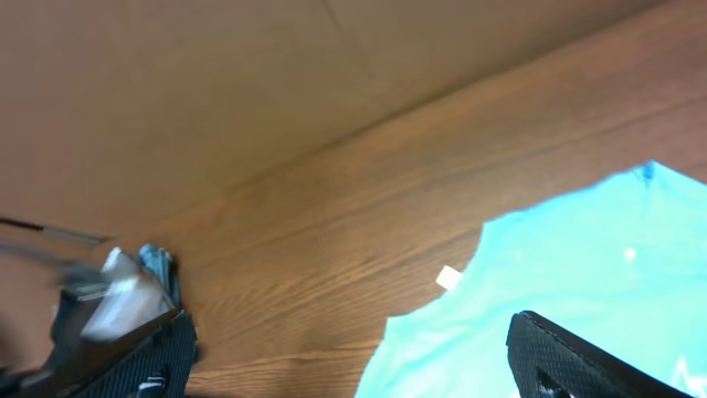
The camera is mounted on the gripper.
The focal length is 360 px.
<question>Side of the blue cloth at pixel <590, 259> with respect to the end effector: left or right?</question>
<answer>For the blue cloth at pixel <590, 259>, it's right.</answer>
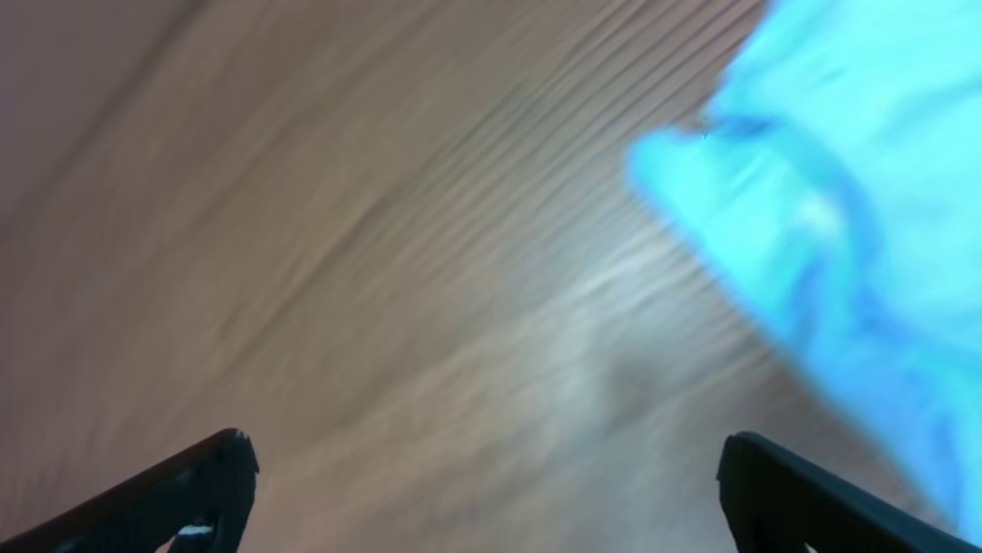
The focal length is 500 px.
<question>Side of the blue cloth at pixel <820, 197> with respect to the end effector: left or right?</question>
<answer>For the blue cloth at pixel <820, 197>, it's right.</answer>
